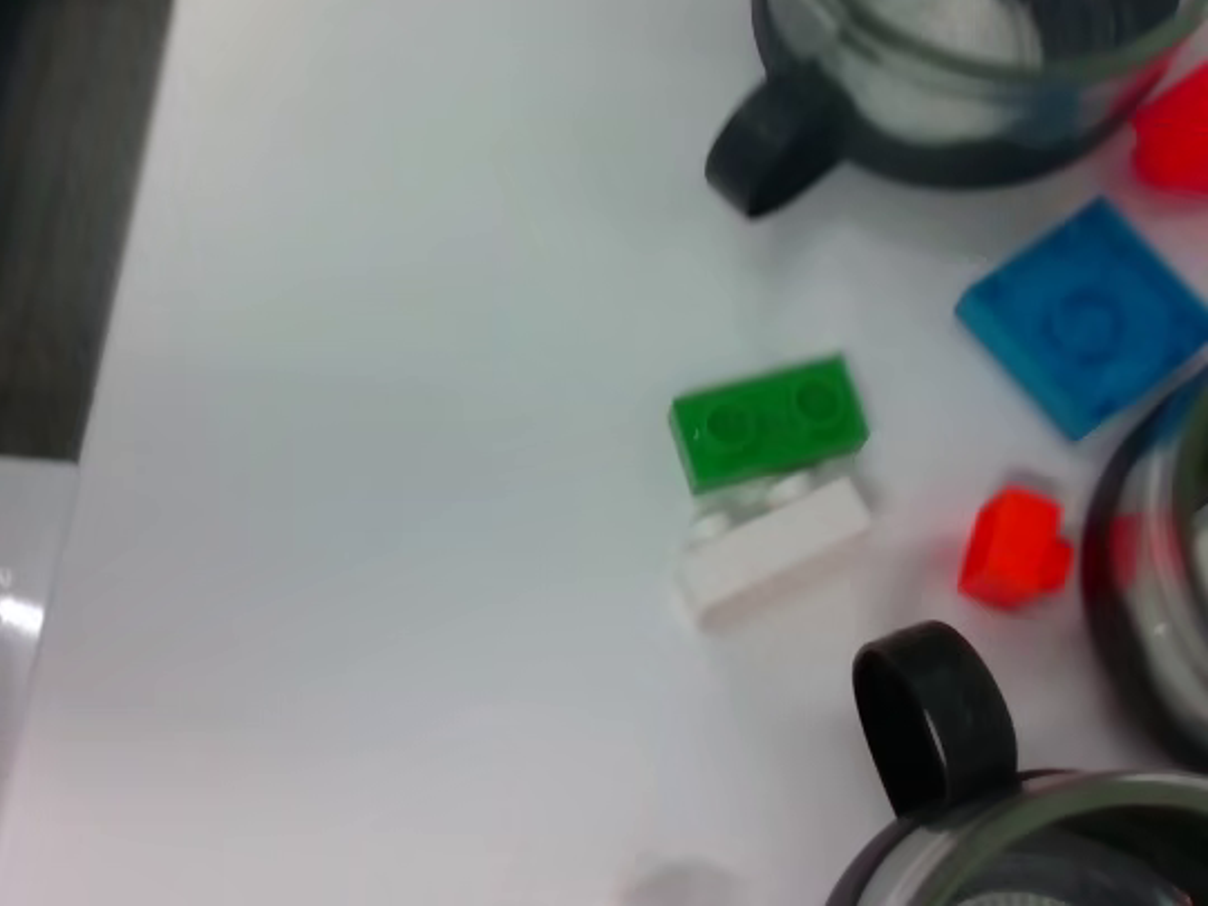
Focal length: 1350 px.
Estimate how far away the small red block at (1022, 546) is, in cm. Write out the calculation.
Actual size ≈ 2.0 cm
Edge pixels: (1005, 606), (1039, 493)
Apparent size = sqrt((1039 - 1005)^2 + (606 - 493)^2) = 118 px
Depth = focal length * actual size / apparent size = 1350 * 2.0 / 118 = 22.9 cm
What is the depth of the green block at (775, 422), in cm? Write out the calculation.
Actual size ≈ 3.3 cm
Edge pixels: (679, 448), (857, 402)
Apparent size = sqrt((857 - 679)^2 + (448 - 402)^2) = 184 px
Depth = focal length * actual size / apparent size = 1350 * 3.3 / 184 = 24.2 cm
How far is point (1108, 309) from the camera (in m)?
0.24
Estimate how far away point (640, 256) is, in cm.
25.8
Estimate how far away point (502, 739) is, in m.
0.23
